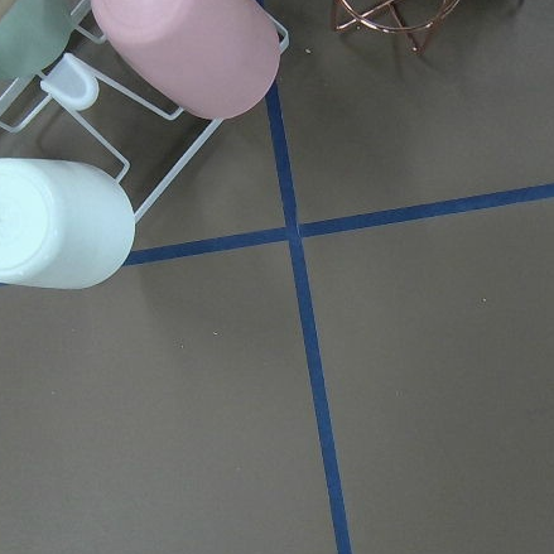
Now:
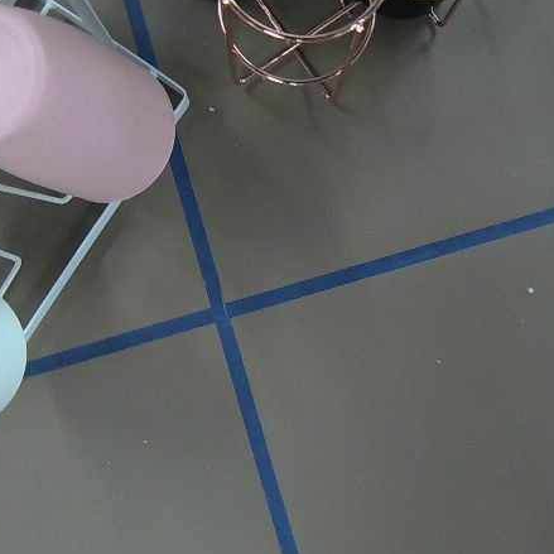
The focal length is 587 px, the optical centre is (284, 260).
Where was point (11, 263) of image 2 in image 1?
[122, 165]
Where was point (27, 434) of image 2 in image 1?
[118, 314]
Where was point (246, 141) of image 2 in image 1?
[335, 83]
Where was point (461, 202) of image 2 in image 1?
[525, 159]
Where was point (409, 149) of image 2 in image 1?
[483, 105]
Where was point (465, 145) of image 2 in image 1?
[536, 107]
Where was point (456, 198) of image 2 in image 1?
[521, 155]
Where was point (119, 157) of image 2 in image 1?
[233, 74]
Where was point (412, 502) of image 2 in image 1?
[442, 422]
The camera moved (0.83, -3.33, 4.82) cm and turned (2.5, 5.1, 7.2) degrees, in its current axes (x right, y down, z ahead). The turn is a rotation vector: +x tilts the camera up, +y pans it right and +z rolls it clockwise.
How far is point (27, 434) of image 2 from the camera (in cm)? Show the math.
Match in image 1: (118, 314)
Lens distortion: small
Without the rotation = (118, 314) rotated by (-2.5, -5.1, -7.2) degrees = (69, 366)
Parallax in y = 366 - 434 = -68 px
Pixels from centre = 366 - 260 = 106 px
Depth = (focal length * move down - pixels from centre * move ahead) / parallax = (587 * (-3.33) - 106 * 4.82) / (-68) = (-1954.71 - 510.92) / (-68) = -2465.63 / (-68) = 36.3 cm
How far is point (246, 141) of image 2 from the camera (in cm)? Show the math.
Match in image 1: (335, 83)
Lens distortion: small
Without the rotation = (335, 83) rotated by (-2.5, -5.1, -7.2) degrees = (262, 109)
Parallax in y = 109 - 141 = -32 px
Pixels from centre = 109 - 260 = -151 px
Depth = (focal length * move down - pixels from centre * move ahead) / parallax = (587 * (-3.33) - (-151) * 4.82) / (-32) = (-1954.71 - (-727.82)) / (-32) = -1226.89 / (-32) = 38.3 cm
